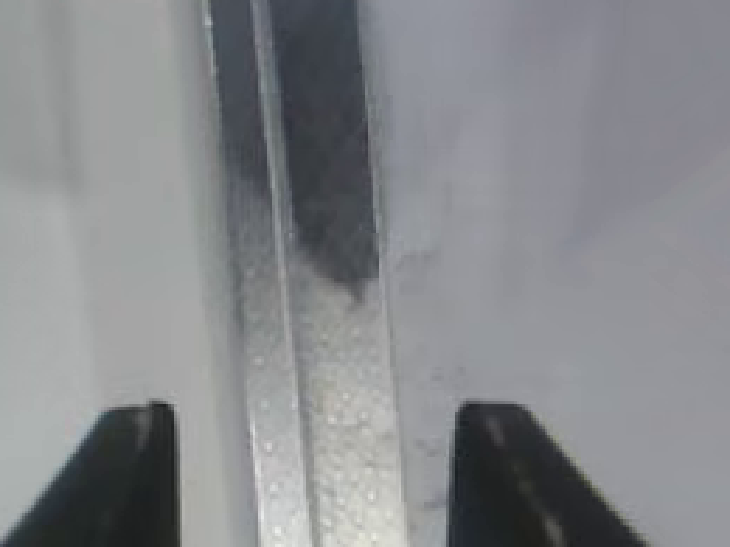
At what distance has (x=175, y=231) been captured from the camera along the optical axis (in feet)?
0.456

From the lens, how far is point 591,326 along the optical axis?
15.1 centimetres

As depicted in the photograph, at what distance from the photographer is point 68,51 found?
132mm

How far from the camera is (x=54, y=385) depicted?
14.1 centimetres

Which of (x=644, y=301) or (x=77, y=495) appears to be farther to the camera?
(x=644, y=301)

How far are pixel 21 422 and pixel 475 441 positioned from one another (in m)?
0.054

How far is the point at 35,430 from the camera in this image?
0.467 feet

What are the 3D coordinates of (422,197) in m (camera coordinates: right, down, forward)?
(0.006, -0.008, 0.143)

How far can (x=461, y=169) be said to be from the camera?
0.143 meters

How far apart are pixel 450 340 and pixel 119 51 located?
4.6 centimetres

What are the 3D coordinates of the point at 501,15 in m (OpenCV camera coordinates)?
(0.014, -0.026, 0.138)

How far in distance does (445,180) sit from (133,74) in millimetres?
34

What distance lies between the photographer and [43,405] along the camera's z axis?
14.2cm

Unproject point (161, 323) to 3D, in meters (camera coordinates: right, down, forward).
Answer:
(-0.021, 0.005, 0.142)

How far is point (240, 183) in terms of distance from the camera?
0.455 feet

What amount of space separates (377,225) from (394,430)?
2.3 cm

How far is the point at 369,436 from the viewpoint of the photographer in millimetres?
150

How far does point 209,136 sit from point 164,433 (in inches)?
1.43
